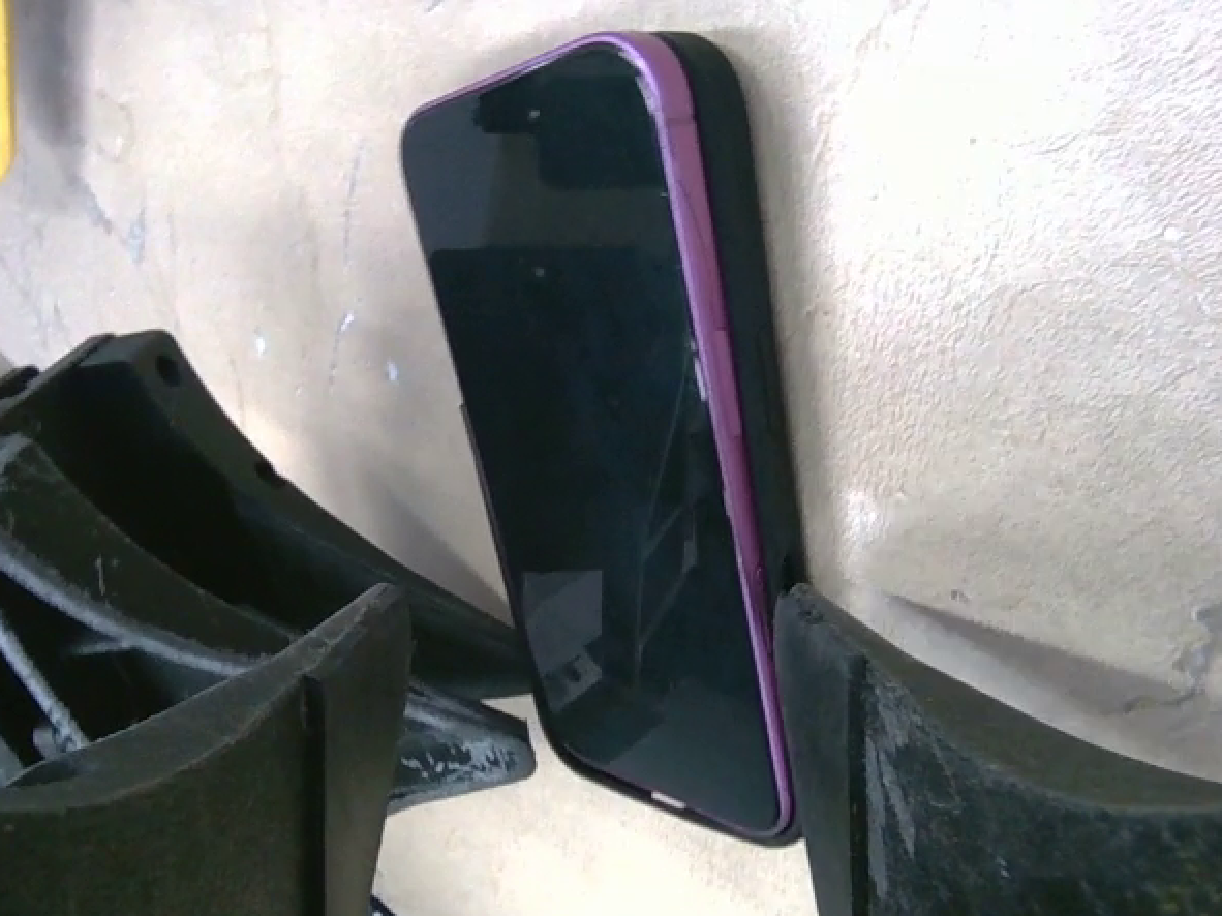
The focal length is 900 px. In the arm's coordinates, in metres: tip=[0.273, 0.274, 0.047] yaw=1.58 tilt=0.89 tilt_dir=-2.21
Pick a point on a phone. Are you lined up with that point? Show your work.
Phone: pixel (575, 164)
Spot straight below the gripper: (680, 558)
Error right in the picture ~ -0.022 m
Error up in the picture ~ 0.067 m
Picture right, in the arm's axes = (cos(yaw), sin(yaw)) = (cos(1.58), sin(1.58)) = (-0.009, 1.000)
Picture up, in the arm's axes = (-sin(yaw), cos(yaw)) = (-1.000, -0.009)
Move = error right * picture right + error up * picture up = -0.022 * (-0.009, 1.000) + 0.067 * (-1.000, -0.009) = (-0.067, -0.023) m
Target = tip + move = (0.273, 0.274) + (-0.067, -0.023) = (0.206, 0.251) m
Length of the move = sqrt((-0.067)**2 + (-0.023)**2) = 0.071 m
Lined up (within 0.02 m)? 0.071 >= 0.02, so no
